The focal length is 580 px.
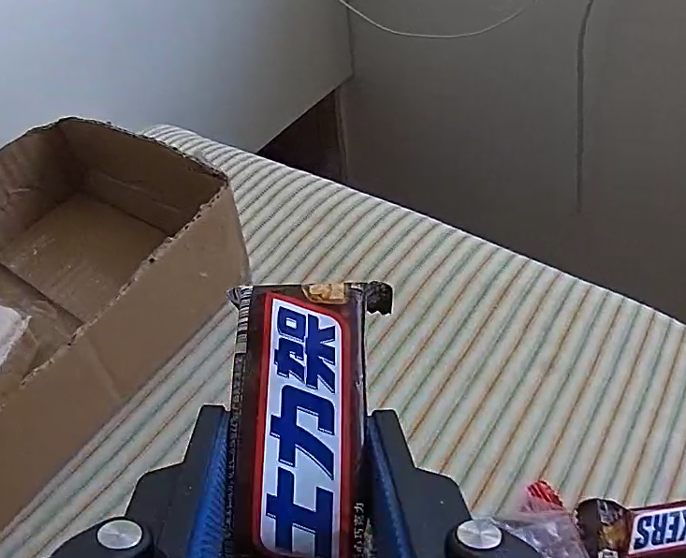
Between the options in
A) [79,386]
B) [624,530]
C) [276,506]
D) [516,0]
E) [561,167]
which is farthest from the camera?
[561,167]

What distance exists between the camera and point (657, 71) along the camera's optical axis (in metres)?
0.47

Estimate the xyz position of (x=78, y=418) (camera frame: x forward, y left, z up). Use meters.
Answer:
(0.220, 0.111, -0.059)

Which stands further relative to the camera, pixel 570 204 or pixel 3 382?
pixel 570 204

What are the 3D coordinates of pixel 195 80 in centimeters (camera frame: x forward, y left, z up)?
(49.3, 13.3, 18.2)

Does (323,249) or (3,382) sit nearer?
(3,382)

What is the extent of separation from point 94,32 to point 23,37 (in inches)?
2.47

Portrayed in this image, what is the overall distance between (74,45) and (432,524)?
41.6 centimetres

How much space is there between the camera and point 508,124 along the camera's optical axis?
2.034ft

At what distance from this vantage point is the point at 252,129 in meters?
0.59

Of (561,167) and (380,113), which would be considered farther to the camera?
(380,113)

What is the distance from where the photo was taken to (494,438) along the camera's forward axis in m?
0.23

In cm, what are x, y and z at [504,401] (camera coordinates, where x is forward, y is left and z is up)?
(24.3, -7.2, -5.3)

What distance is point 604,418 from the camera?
23.2cm

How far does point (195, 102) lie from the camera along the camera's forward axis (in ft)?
1.66

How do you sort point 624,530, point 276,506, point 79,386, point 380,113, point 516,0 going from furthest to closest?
point 380,113 > point 516,0 > point 79,386 > point 624,530 > point 276,506

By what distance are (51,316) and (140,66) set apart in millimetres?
249

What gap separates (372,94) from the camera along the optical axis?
0.71 m

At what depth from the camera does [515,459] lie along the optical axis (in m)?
0.22

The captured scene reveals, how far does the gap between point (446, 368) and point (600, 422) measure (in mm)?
75

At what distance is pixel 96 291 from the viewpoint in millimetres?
294

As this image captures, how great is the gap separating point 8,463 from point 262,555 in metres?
0.15

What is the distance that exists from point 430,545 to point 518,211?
0.65 m
